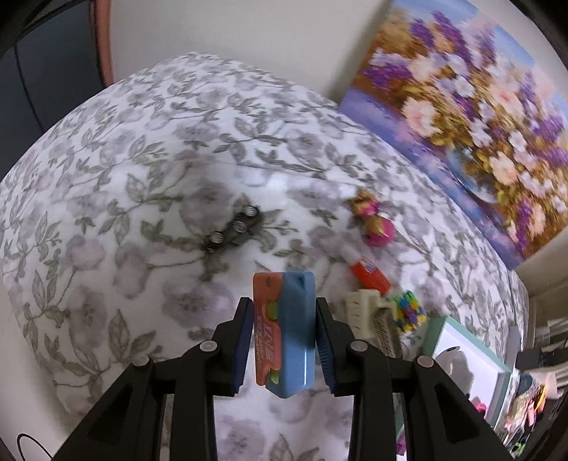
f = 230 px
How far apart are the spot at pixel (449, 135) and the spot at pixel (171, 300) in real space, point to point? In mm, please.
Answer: My estimate is 513 millimetres.
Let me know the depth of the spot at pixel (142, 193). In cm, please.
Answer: Approximately 23.9 centimetres.
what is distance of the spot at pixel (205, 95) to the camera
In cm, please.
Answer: Roughly 36.4 centimetres from the viewpoint.
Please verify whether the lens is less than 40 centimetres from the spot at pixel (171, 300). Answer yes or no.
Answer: Yes
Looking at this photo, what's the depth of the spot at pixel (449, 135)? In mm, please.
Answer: It's roughly 319 millimetres from the lens.
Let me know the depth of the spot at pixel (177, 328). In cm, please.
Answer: Looks like 18.3 centimetres.
